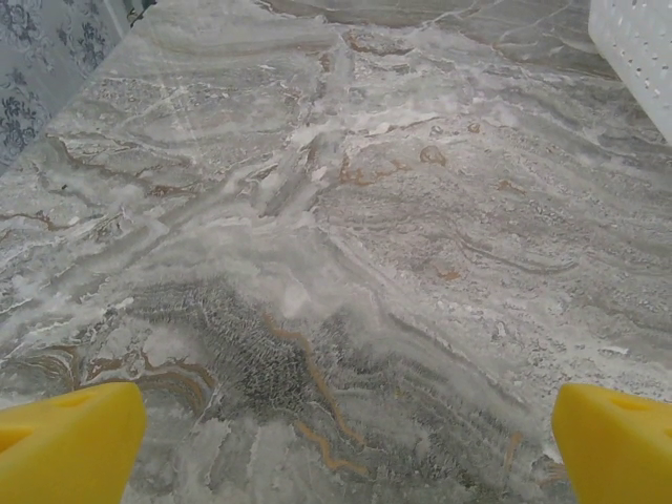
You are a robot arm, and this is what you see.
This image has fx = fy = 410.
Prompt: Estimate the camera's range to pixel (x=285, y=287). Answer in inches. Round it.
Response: 7 inches

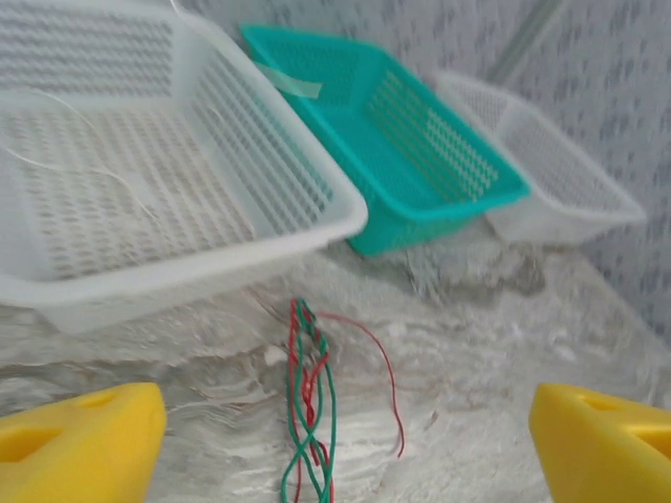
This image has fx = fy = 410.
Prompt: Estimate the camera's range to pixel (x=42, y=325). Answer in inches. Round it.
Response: 11 inches

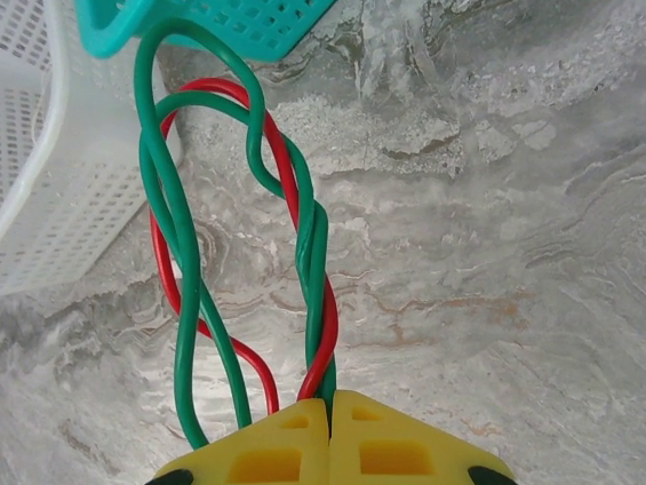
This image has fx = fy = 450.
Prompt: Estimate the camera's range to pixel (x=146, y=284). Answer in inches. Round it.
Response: 14 inches

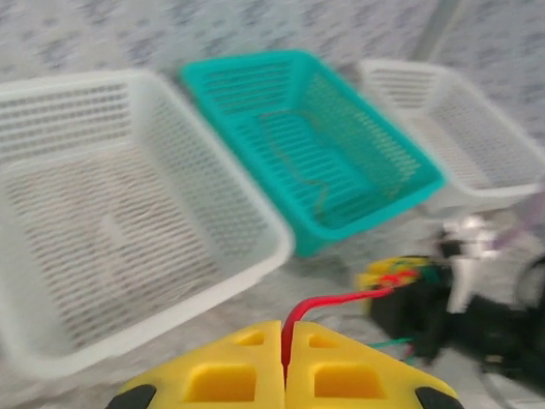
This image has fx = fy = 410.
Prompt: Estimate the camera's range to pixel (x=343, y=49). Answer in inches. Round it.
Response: 31 inches

